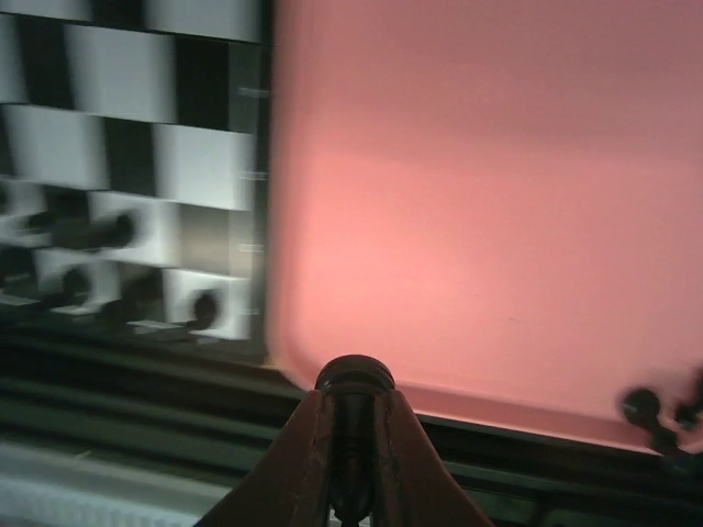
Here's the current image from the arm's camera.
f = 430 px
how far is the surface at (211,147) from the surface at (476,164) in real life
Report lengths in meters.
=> 0.106 meters
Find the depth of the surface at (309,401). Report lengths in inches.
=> 3.1 inches
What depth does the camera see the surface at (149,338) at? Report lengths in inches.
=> 8.3 inches
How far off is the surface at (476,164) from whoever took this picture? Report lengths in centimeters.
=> 17.3 centimeters
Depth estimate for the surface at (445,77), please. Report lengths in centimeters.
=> 16.2 centimeters
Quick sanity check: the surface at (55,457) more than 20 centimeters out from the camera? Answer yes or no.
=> yes
